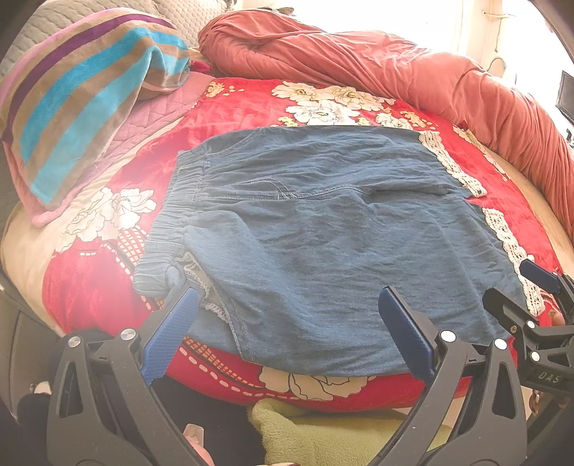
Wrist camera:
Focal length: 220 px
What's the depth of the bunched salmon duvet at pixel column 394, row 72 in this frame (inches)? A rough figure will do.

approx. 19 in

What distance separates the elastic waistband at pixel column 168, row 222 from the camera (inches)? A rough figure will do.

approx. 7 in

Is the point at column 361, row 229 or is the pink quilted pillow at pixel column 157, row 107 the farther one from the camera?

the pink quilted pillow at pixel column 157, row 107

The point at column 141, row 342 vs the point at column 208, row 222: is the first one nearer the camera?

yes

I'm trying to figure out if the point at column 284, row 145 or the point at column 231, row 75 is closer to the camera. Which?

the point at column 284, row 145

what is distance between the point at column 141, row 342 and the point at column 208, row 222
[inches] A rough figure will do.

approx. 6 in

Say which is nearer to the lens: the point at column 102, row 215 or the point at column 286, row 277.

the point at column 286, row 277

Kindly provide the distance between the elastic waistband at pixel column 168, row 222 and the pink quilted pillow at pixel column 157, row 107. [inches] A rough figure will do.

approx. 16 in

